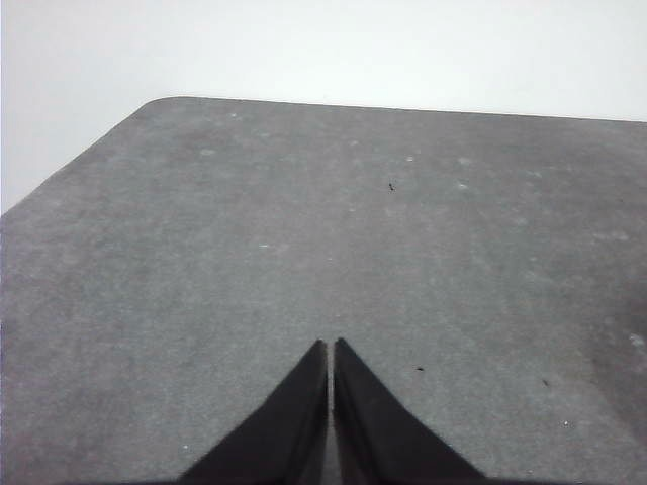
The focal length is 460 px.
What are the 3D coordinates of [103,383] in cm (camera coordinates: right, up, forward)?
(-12.5, -7.8, 25.5)

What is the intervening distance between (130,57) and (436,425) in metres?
0.668

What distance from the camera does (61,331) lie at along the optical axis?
28.5 cm

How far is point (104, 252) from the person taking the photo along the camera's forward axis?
360 millimetres

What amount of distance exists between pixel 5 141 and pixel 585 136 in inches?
34.69

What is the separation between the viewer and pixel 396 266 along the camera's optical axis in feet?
1.180

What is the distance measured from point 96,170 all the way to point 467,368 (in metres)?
0.416

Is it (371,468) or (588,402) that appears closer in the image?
(371,468)

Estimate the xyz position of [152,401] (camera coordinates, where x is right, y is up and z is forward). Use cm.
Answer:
(-9.5, -8.5, 24.6)

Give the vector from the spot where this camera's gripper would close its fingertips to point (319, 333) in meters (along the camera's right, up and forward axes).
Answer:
(-0.008, -0.029, 0.170)

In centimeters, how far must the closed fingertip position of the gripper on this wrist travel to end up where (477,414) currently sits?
15.8

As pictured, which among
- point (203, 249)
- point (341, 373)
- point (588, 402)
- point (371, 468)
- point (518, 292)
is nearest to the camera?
point (371, 468)

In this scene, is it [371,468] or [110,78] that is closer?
[371,468]

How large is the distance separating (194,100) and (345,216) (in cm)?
40.2

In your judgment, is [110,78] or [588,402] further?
[110,78]

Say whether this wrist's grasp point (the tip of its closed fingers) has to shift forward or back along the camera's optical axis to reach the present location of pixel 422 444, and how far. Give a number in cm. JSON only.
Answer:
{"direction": "back", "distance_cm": 4.8}

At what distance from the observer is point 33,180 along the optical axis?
773mm

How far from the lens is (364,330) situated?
11.69 inches

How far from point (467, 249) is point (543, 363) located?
0.125 meters

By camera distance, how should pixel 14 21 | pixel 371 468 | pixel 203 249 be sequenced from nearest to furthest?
1. pixel 371 468
2. pixel 203 249
3. pixel 14 21

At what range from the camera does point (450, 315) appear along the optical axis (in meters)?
0.313

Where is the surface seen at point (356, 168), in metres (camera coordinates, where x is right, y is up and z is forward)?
(0.028, 0.084, 0.515)

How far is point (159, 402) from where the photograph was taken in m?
0.245

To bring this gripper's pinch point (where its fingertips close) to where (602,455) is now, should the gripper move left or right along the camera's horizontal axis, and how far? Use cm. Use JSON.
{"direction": "right", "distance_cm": 13.4}

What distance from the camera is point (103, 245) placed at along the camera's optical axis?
0.368 meters

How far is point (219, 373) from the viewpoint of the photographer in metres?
0.264

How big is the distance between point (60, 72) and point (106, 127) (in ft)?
0.320
